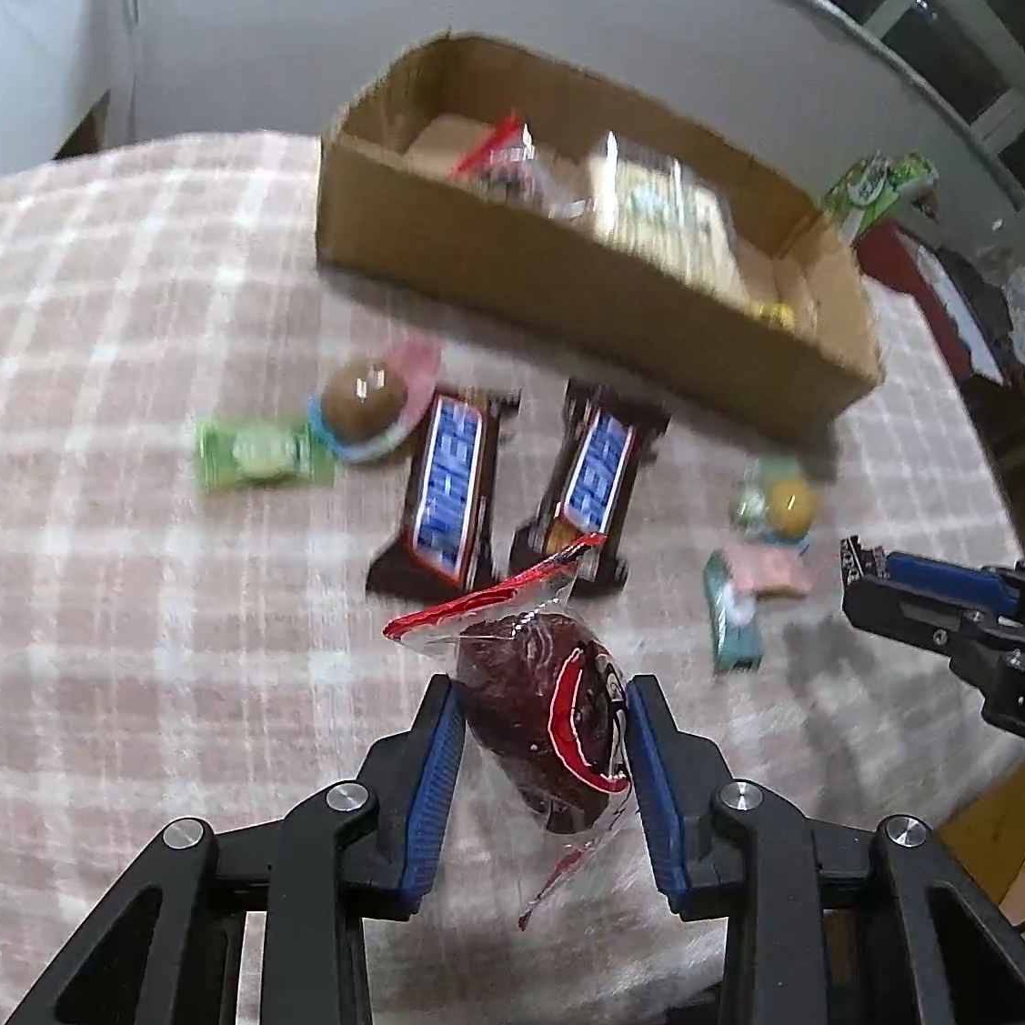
Input: If the camera swivels sideways, in which direction, right or left, is the small yellow candy near (x=789, y=497) lost before it is ever centred?
Output: Left.
Input: In a mirror-image copy of the picture, is the green packet near (x=259, y=448) farther left than the dark round snack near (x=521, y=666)?
Output: No.
Input: In a frame centered on the small yellow candy near (x=789, y=497) with image x pointing right, is the x coordinate of the dark round snack positive or negative?
Output: Negative.
Input: A shout from the camera bounces off each object. Which of the small yellow candy near (x=789, y=497) or the dark round snack sends its echo back quicker?
Output: The dark round snack.
